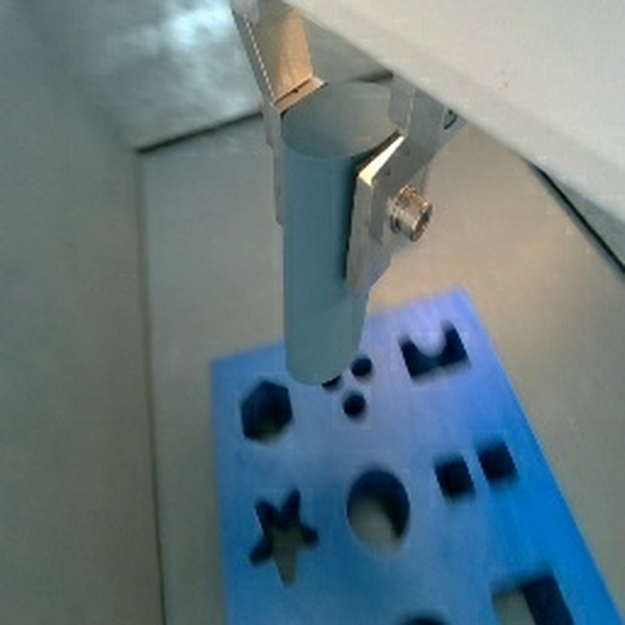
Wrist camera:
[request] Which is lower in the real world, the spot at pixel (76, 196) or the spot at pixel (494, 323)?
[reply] spot at pixel (494, 323)
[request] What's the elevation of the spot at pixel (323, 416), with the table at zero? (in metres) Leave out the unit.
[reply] 0.050
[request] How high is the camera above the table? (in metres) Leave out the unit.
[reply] 0.316
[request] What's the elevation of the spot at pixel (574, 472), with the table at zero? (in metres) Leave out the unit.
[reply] 0.000
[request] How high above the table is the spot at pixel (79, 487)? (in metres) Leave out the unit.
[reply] 0.051
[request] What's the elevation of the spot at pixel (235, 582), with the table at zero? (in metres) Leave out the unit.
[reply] 0.049
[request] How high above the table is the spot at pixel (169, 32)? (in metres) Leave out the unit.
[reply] 0.084
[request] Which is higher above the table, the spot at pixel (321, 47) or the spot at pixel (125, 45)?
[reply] spot at pixel (125, 45)
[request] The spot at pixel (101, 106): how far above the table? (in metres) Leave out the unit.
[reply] 0.047
